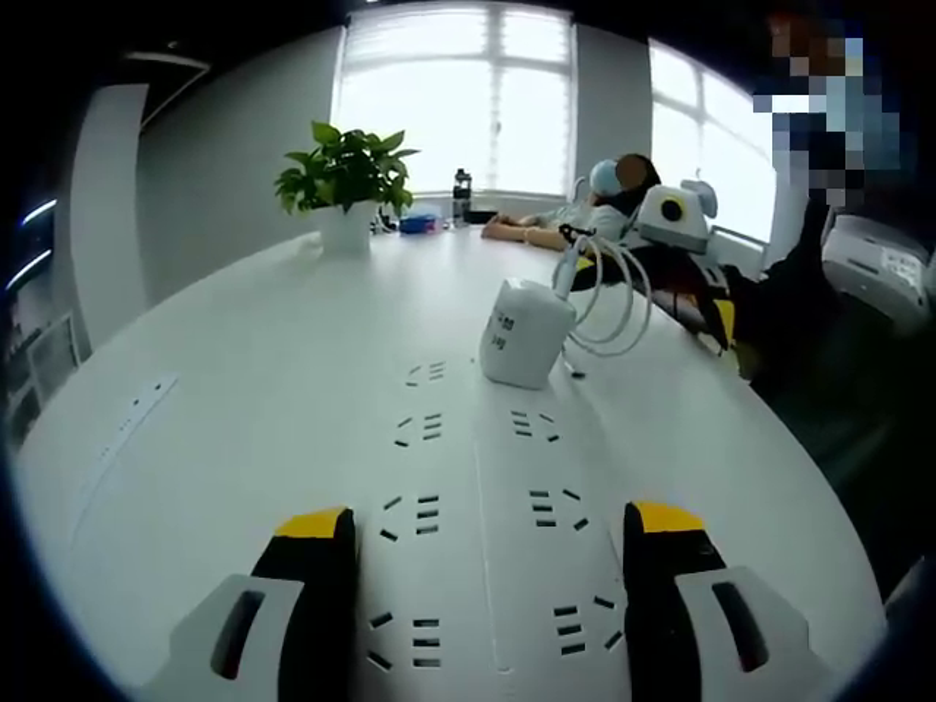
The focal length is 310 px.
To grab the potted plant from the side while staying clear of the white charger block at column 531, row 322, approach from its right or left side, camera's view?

left

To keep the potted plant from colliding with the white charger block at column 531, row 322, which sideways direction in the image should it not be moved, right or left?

right

